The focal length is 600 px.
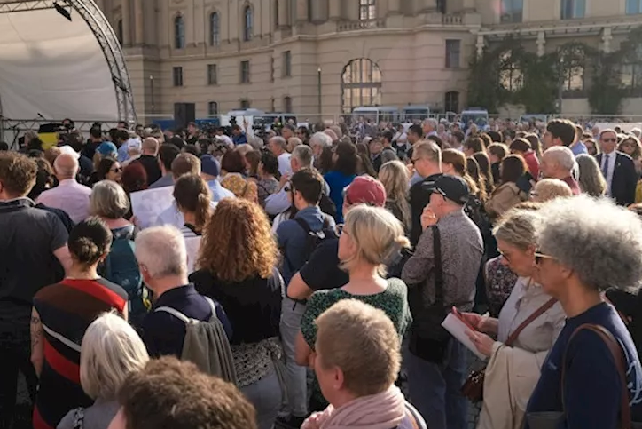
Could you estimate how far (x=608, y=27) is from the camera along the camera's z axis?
122 feet

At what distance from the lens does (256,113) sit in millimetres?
35801

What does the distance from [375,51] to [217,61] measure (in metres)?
15.2

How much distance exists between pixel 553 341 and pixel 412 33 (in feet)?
119

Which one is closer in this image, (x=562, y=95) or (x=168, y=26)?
(x=562, y=95)

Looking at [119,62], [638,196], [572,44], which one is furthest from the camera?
[572,44]

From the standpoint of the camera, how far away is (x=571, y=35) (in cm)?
3780

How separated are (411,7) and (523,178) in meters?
32.6

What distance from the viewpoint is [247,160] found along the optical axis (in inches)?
346

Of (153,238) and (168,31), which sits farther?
(168,31)

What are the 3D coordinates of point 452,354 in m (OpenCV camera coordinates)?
(0.91, 0.98, 4.48)

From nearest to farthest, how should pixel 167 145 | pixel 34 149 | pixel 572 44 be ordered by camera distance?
pixel 167 145 < pixel 34 149 < pixel 572 44

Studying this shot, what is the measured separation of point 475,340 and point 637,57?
3882 centimetres

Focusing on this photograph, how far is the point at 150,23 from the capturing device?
48473mm

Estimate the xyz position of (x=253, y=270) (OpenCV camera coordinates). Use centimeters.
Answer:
(-42, 33, 361)

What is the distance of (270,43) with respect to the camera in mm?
43361

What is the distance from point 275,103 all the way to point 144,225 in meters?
37.9

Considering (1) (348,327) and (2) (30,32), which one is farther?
(2) (30,32)

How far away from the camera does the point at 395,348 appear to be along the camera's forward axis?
2.32m

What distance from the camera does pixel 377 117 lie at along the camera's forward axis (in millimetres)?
32320

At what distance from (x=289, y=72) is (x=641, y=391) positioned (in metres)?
40.1

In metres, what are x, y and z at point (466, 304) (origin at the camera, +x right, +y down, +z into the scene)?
(1.03, 0.63, 4.54)

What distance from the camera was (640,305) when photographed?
14.5ft
